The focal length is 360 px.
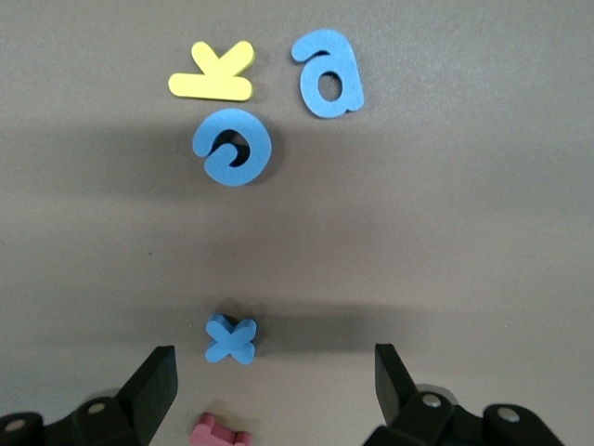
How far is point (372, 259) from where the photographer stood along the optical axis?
6.66 inches

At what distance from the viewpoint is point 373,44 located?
14.4cm

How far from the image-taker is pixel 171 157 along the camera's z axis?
0.159 meters

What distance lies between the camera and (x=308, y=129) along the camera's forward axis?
15.4 cm

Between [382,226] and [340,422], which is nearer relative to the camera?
[382,226]

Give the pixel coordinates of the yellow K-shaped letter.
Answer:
(213, 73)

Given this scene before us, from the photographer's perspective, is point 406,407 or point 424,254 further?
point 424,254

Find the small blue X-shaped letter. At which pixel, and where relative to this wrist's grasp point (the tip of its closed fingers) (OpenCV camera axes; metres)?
(229, 338), offset (-0.023, -0.004, 0.012)

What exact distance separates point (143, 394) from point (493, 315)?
0.158 meters

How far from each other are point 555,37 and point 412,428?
0.153m

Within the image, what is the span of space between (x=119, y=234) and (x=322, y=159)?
0.102 m

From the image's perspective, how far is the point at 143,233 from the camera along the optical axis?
0.557 feet

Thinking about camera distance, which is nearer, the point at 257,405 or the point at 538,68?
the point at 538,68

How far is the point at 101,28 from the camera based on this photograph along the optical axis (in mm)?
145

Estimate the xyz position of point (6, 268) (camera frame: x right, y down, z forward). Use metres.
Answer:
(-0.146, 0.022, 0.177)

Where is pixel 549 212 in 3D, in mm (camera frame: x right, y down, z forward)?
(113, -5, 160)

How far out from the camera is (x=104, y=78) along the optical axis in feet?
0.494

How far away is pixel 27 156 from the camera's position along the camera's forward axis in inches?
6.34

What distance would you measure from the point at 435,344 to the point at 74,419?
155 millimetres

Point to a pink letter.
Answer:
[220, 435]
